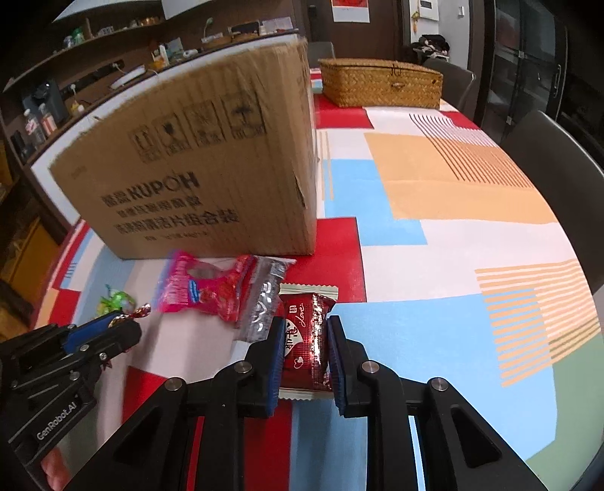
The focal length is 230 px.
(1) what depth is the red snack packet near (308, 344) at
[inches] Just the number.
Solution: 4.0
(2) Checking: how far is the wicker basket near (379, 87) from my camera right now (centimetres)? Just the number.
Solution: 34.6
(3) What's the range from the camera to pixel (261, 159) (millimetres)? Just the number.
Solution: 110
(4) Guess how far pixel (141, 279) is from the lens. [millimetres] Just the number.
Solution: 196
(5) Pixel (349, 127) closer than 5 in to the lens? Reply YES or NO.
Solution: NO.
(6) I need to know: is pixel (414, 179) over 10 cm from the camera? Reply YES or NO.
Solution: YES.
